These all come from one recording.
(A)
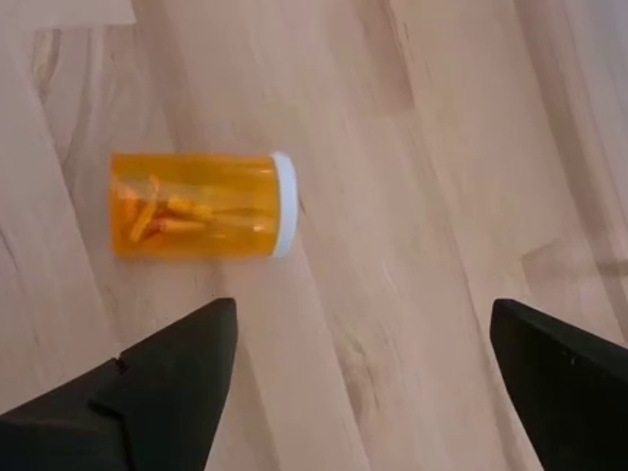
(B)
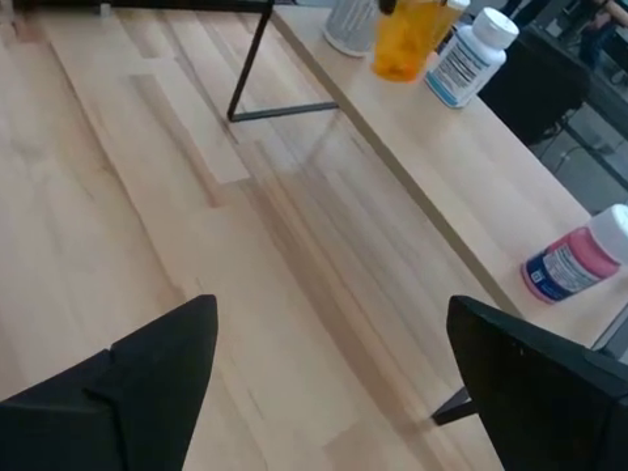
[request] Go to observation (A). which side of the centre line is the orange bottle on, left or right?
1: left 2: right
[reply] 1
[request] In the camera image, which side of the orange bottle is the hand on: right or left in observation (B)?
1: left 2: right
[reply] 1
